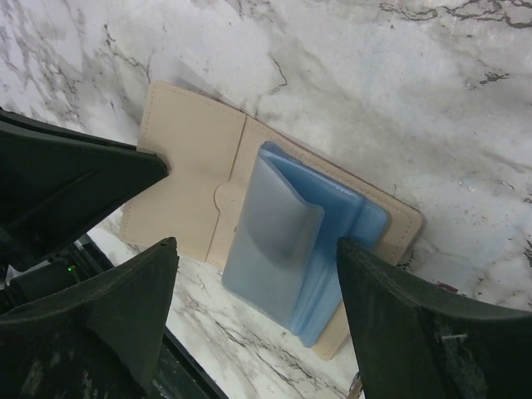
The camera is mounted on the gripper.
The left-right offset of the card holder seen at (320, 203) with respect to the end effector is 2.9 centimeters right.
